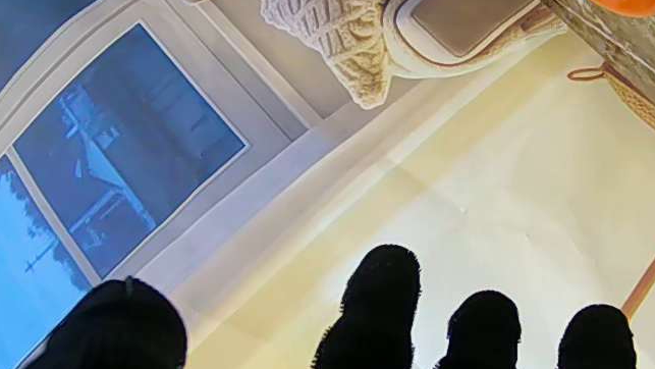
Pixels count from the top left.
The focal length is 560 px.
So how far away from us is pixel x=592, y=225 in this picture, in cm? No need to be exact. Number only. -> 46
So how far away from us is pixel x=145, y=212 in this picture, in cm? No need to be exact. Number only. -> 61
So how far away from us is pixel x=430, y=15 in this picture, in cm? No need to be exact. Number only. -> 56
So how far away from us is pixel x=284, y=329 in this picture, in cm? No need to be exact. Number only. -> 52
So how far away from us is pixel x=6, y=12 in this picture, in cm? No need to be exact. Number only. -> 75
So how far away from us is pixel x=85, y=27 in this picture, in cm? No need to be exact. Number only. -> 70
